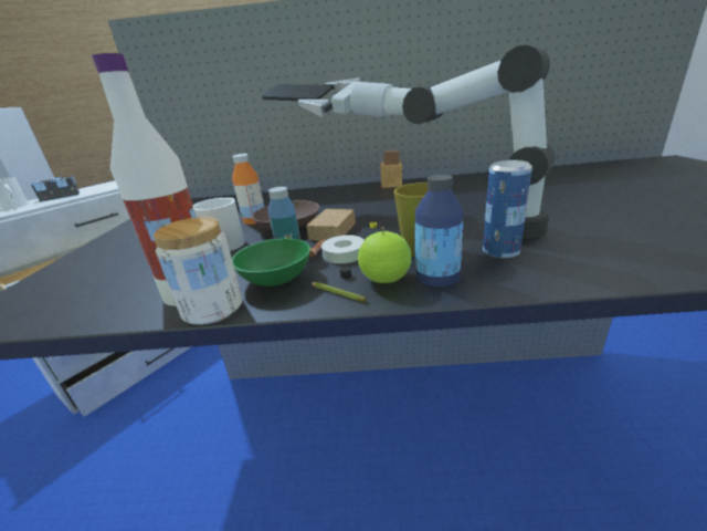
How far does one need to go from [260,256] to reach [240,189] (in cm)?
25.2

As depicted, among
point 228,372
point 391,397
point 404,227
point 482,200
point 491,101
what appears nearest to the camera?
point 404,227

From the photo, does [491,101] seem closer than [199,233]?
No

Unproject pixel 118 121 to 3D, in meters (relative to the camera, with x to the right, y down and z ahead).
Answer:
(-0.266, -0.164, 0.390)

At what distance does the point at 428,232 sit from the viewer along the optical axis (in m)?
0.43

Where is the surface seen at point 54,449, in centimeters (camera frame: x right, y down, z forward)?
(-105.8, 65.1, 121.7)

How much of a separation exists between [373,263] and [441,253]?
0.09 m

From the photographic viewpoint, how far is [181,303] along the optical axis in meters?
0.41

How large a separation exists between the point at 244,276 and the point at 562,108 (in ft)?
3.32

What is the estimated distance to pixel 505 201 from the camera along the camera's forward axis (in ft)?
1.54

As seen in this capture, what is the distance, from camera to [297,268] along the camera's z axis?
0.48m

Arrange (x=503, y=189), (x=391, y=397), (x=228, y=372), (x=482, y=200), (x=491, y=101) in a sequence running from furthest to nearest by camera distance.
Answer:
1. (x=228, y=372)
2. (x=391, y=397)
3. (x=491, y=101)
4. (x=482, y=200)
5. (x=503, y=189)

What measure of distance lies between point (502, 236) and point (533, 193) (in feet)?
0.36

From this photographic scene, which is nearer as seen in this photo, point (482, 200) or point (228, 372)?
point (482, 200)

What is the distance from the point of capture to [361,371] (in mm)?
1422

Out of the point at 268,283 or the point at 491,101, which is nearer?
the point at 268,283

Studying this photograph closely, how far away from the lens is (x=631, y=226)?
57.4 cm

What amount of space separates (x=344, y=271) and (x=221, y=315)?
0.17 metres

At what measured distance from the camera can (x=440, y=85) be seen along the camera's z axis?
56.6 cm

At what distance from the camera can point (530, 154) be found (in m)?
0.51

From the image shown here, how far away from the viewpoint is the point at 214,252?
1.312 feet

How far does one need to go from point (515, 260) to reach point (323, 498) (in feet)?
2.92

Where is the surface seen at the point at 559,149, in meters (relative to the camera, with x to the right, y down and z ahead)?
(0.617, -0.345, 1.028)
